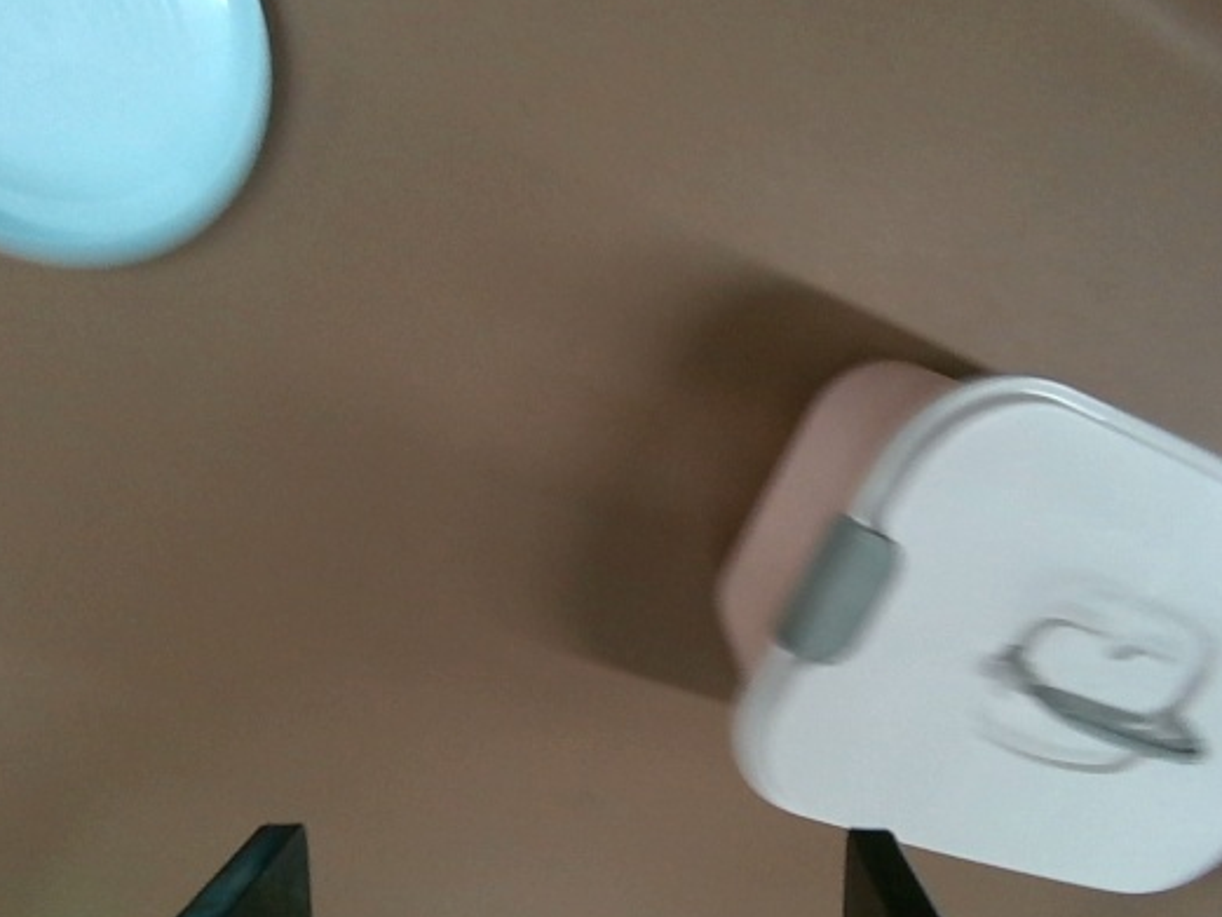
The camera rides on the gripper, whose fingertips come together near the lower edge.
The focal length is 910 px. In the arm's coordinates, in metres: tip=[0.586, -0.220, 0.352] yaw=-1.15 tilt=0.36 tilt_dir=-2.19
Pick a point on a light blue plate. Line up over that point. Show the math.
Light blue plate: at (71, 109)
Going straight down, the gripper lands at: (489, 402)
Error right in the image ≈ -0.174 m
Error up in the image ≈ 0.146 m
Image right, in the arm's axes = (cos(yaw), sin(yaw)) = (cos(-1.15), sin(-1.15)) = (0.408, -0.913)
Image up, in the arm's axes = (-sin(yaw), cos(yaw)) = (0.913, 0.408)
Move = error right × image right + error up × image up = -0.174 × (0.408, -0.913) + 0.146 × (0.913, 0.408) = (0.062, 0.218) m
New position = tip + move = (0.586, -0.220) + (0.062, 0.218) = (0.648, -0.002) m
Length of the move = √(0.062² + 0.218²) = 0.227 m
Lined up before the move (within 0.02 m)? 0.227 ≥ 0.02, so no
